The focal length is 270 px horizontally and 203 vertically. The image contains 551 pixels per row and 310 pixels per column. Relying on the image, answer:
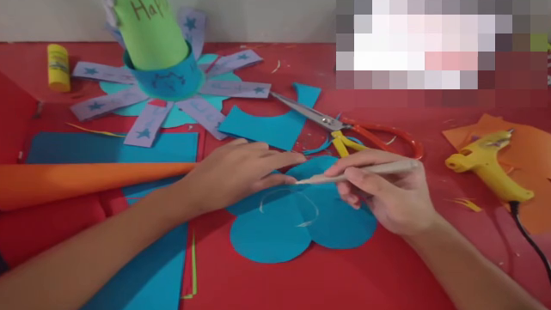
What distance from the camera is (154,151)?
0.36 m

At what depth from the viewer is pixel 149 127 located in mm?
386

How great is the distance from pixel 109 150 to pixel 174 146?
0.275 ft

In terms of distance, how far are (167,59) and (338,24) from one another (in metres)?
0.29

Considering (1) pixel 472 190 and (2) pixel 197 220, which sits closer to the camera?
(2) pixel 197 220

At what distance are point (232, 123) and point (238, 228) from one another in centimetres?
19.1

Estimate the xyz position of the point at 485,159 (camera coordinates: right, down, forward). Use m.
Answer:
(0.266, 0.011, 0.363)

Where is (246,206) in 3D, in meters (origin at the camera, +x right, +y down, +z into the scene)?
(-0.035, 0.083, 0.320)

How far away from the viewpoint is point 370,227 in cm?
30.8

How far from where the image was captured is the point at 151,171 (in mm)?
323

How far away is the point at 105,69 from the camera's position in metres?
0.45

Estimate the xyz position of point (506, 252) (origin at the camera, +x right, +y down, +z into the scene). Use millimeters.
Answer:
(275, 152, 306)

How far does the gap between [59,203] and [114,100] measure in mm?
209

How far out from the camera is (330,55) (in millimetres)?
497

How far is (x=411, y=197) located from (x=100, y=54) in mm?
538

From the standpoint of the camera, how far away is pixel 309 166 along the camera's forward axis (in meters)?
0.36

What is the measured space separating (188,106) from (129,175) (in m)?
0.16

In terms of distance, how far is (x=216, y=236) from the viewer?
0.29 metres

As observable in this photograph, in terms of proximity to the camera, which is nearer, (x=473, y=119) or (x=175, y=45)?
(x=175, y=45)

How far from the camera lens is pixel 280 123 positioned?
40.1cm

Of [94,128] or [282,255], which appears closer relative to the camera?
[282,255]

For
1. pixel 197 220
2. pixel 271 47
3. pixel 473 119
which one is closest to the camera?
pixel 197 220

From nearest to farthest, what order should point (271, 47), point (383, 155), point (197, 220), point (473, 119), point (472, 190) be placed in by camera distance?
1. point (383, 155)
2. point (197, 220)
3. point (472, 190)
4. point (473, 119)
5. point (271, 47)
